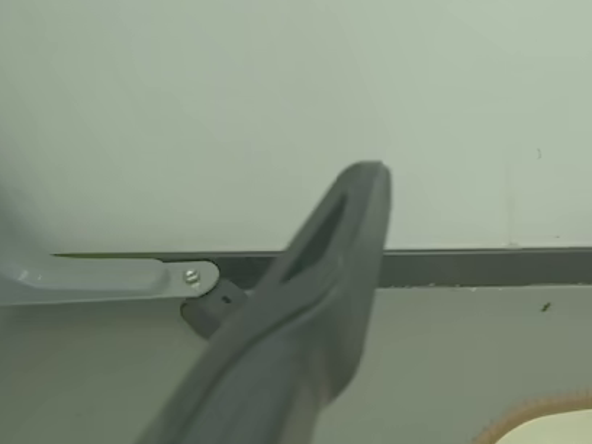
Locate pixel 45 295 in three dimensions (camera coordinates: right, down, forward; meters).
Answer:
(-0.229, 0.069, 0.783)

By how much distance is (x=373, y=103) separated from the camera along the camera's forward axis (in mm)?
632

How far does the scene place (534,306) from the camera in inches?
27.79

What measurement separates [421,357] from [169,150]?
0.309 m

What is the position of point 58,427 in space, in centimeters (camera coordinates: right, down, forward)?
(-20.4, 18.4, 74.2)

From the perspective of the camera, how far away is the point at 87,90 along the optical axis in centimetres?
70.0

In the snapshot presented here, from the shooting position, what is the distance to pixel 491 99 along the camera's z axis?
599mm

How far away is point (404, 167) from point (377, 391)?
210mm

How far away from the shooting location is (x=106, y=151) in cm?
74.2

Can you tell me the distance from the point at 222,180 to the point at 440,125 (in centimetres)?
22.3

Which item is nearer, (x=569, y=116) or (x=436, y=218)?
(x=569, y=116)

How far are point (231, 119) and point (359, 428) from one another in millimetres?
300

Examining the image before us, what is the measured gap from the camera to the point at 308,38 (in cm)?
60.8

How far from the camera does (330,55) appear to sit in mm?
612

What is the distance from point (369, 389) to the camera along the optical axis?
68.3 cm

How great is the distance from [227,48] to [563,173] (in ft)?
1.048

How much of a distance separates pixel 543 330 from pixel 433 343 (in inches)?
4.36

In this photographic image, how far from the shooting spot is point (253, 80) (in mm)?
649

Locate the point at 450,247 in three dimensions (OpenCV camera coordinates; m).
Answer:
(0.156, 0.029, 0.727)
